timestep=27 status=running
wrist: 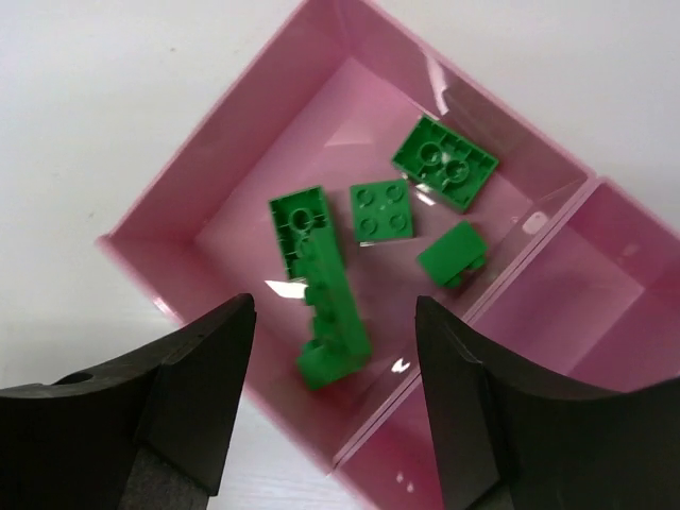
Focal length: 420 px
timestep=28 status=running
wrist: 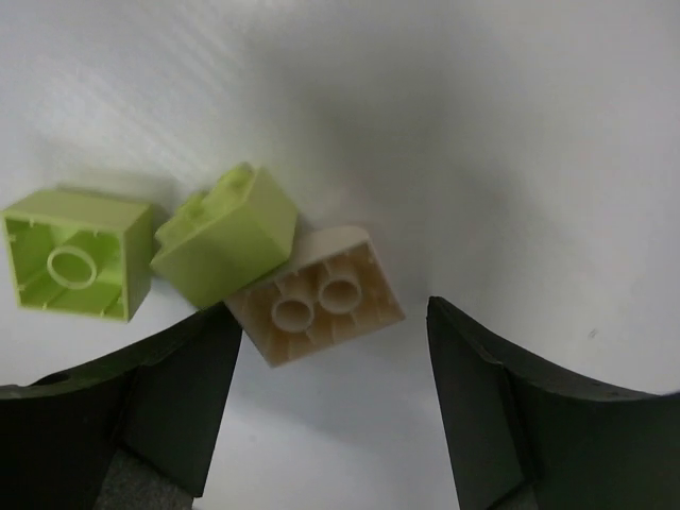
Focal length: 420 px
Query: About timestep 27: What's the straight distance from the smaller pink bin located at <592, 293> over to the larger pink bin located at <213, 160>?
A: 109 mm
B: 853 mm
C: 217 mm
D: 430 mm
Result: C: 217 mm
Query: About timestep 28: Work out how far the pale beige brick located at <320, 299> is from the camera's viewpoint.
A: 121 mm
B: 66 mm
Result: A: 121 mm
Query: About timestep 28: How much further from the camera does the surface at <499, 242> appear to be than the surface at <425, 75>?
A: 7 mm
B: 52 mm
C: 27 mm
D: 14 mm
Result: C: 27 mm
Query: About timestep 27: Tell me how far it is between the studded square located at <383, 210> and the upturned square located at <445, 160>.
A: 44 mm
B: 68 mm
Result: A: 44 mm
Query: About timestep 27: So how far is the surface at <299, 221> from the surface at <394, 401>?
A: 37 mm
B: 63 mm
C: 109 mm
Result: C: 109 mm
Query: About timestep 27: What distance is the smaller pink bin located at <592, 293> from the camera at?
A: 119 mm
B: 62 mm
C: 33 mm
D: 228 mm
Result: D: 228 mm
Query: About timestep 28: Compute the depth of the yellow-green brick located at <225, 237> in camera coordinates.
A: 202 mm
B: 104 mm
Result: B: 104 mm
